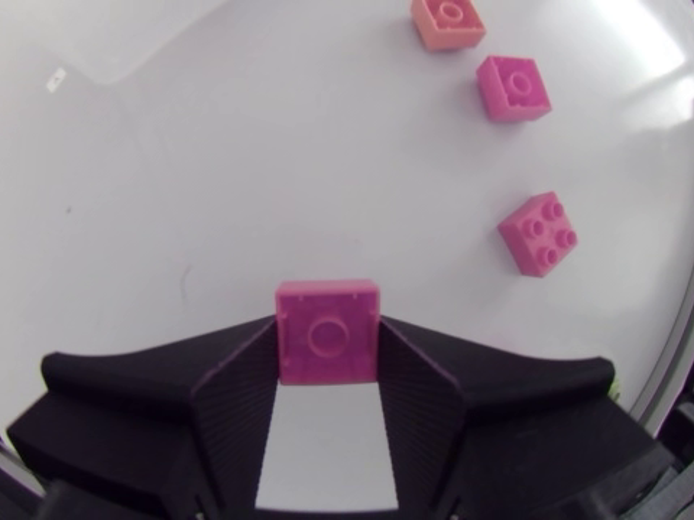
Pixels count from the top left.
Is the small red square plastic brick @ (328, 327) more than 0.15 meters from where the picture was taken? no
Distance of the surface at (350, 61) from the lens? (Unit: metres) ~0.149 meters
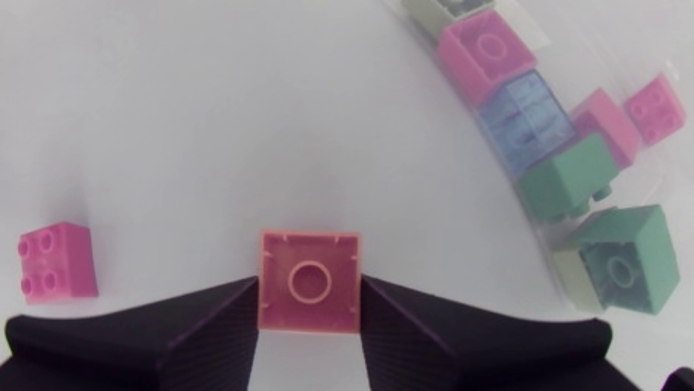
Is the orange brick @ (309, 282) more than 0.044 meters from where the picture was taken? yes
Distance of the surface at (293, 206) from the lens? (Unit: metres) ~0.130 meters
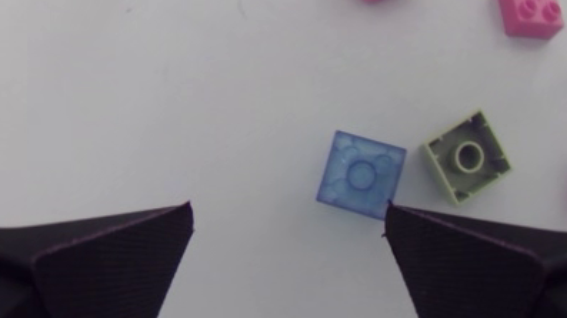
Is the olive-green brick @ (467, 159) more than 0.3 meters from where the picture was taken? no
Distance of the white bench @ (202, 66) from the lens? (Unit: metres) ~0.180 meters
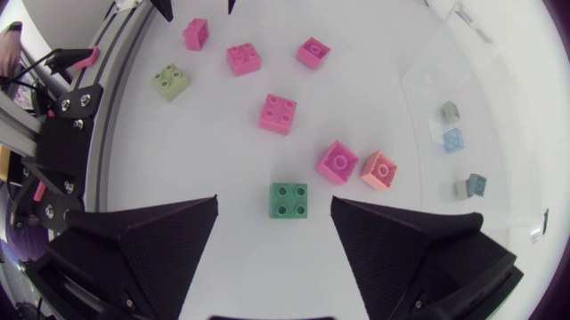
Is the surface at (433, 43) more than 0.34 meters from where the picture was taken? no
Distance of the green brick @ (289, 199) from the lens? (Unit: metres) ~0.172 meters
